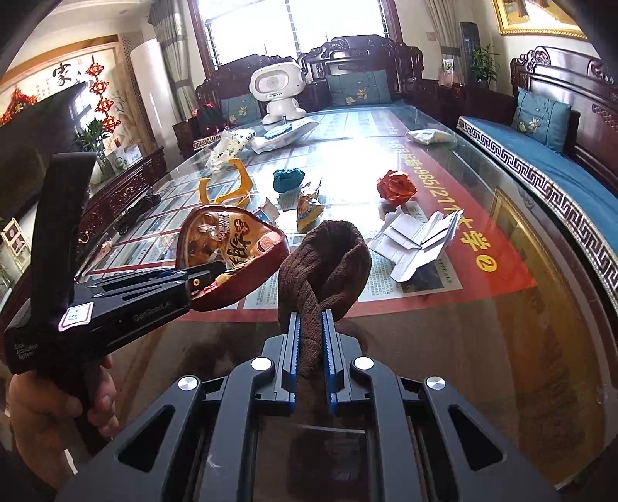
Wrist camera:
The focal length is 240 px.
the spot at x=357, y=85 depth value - 1546mm
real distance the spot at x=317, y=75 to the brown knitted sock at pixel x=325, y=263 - 2257mm
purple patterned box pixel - can't see any purple patterned box
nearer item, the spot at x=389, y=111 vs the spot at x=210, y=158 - the spot at x=210, y=158
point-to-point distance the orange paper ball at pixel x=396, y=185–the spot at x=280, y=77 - 927mm
